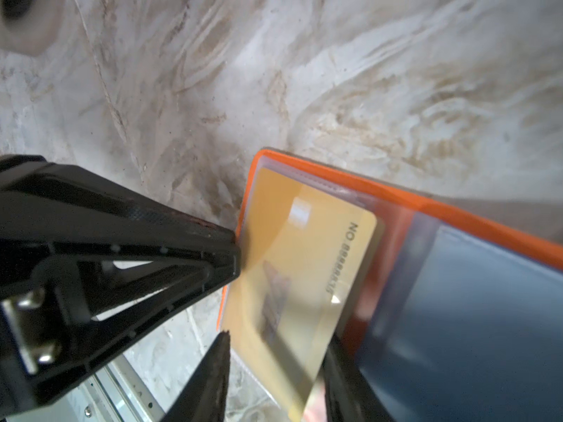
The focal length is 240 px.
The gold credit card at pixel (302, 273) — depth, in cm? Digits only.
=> 9.0
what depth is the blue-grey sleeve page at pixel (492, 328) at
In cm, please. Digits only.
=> 6.7
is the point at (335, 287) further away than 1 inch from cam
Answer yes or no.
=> yes
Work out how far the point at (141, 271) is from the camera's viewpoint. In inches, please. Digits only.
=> 4.6
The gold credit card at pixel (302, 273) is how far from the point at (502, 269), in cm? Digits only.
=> 5.8
